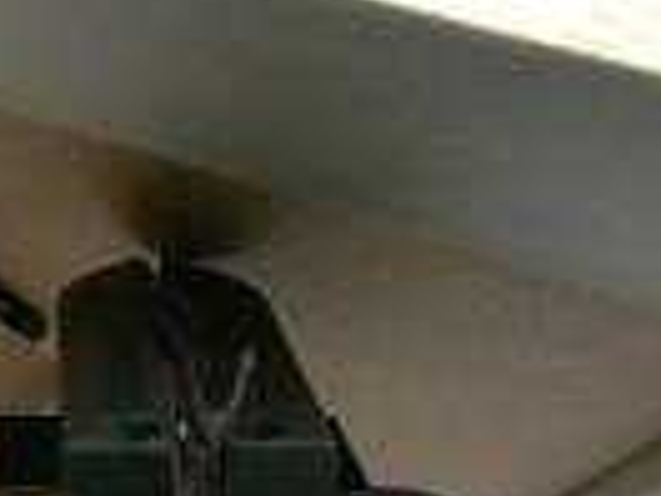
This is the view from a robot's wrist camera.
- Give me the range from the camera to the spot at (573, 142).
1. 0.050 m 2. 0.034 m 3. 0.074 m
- 3
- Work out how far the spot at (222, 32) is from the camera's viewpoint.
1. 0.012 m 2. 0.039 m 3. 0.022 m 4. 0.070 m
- 4
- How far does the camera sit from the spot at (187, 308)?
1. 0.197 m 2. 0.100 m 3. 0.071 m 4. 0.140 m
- 2
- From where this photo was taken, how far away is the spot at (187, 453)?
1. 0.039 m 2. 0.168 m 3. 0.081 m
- 3
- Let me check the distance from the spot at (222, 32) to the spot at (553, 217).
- 0.027 m.
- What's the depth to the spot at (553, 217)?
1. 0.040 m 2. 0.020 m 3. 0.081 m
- 3
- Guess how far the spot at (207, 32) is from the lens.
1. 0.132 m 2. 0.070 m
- 2
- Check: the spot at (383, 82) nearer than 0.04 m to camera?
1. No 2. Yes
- 1
